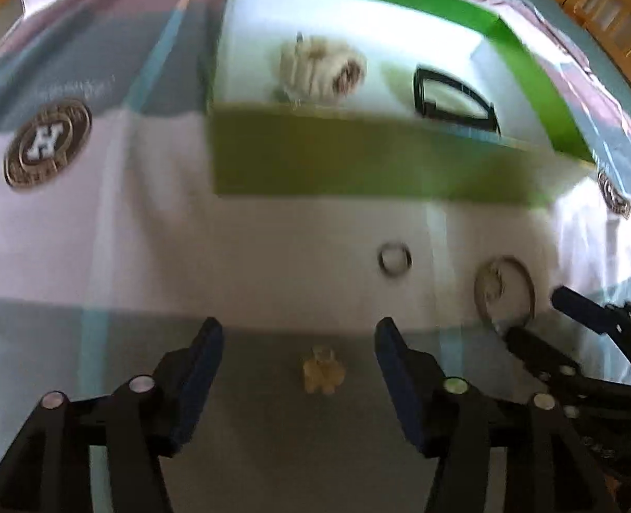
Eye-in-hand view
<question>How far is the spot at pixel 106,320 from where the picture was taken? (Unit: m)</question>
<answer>Roughly 0.14 meters</answer>
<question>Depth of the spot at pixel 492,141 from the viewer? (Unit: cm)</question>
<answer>Roughly 14 centimeters</answer>
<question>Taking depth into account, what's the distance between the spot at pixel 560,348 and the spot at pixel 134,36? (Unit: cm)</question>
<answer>Roughly 45 centimeters</answer>
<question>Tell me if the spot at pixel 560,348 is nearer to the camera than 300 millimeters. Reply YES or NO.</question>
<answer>YES</answer>
